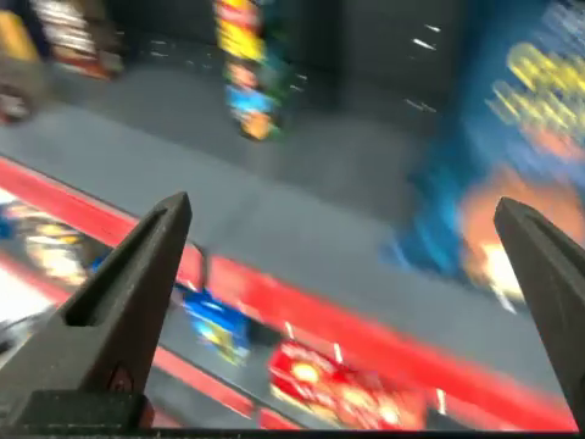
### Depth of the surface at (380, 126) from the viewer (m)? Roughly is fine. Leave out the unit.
0.51

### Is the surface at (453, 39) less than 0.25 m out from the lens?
nope

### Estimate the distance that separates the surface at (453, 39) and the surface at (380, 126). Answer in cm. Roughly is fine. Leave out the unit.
13

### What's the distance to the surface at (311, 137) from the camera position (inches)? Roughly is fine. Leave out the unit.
20

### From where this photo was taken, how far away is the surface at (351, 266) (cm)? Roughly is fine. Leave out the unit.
37

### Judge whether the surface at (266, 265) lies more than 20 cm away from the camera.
yep

